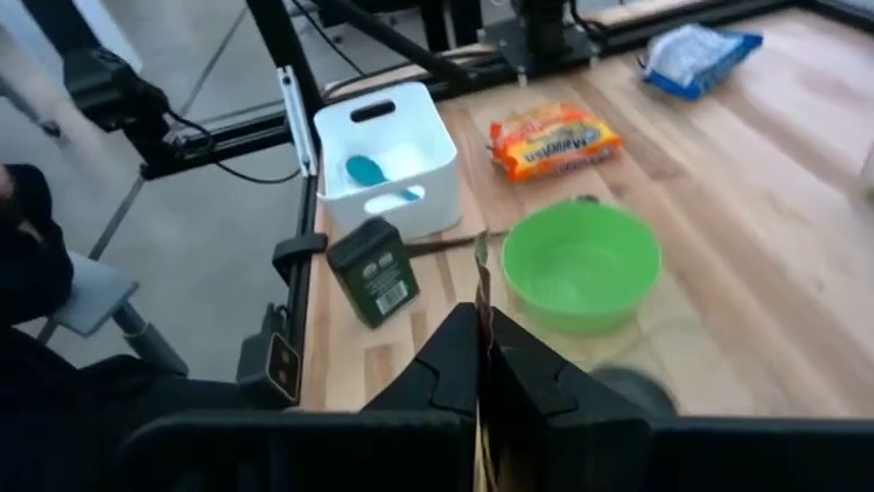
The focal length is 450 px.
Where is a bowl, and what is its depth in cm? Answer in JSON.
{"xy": [581, 258], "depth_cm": 39.7}
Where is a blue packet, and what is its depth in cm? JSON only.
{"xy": [697, 53], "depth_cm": 52.4}
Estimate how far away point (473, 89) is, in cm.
66.5
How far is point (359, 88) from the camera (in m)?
0.726
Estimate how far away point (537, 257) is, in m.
0.401
